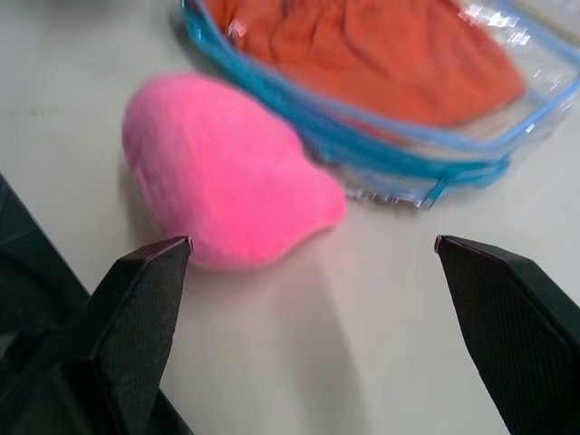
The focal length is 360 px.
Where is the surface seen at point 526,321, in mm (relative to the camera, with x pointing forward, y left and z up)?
(65, -44, -19)

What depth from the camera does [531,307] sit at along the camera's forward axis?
64 mm

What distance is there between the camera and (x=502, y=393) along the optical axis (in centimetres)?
7.1

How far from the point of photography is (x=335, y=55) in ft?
0.765

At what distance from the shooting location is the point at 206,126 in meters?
0.123

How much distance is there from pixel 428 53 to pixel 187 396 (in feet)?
0.823

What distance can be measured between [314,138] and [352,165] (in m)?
0.024

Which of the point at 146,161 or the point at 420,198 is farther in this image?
the point at 420,198

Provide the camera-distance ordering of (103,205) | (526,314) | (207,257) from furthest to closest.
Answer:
(103,205)
(207,257)
(526,314)

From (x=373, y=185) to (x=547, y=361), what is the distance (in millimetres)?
131

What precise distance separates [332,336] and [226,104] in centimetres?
10.0

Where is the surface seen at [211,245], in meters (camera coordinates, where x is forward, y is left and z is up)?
(0.114, 0.024, -0.009)

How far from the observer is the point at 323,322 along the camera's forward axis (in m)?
0.145

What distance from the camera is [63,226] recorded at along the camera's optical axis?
0.158m

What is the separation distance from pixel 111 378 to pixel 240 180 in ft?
0.252

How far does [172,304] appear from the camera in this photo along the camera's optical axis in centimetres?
8.7

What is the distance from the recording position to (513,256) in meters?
0.076

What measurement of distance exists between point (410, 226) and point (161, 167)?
11.7cm

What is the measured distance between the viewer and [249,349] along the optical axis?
5.39 inches

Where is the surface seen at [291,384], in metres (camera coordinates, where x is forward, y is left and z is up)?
(0.131, -0.002, -0.062)

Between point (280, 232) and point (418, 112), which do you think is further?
point (418, 112)

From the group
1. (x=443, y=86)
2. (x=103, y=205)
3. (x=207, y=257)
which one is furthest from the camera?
(x=443, y=86)
